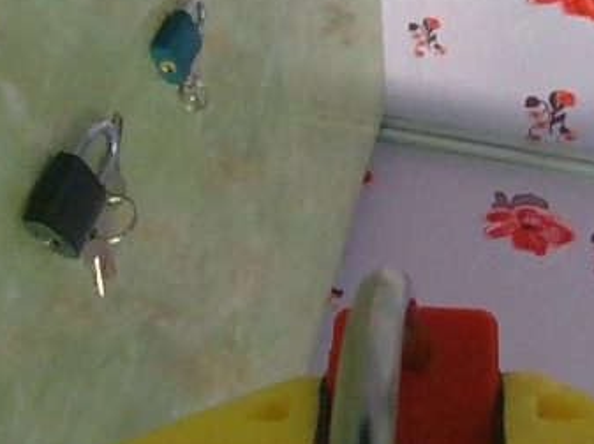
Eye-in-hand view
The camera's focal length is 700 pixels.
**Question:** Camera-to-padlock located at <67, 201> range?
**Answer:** 24.3 cm.

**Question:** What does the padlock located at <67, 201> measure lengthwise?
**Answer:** 5.4 cm.

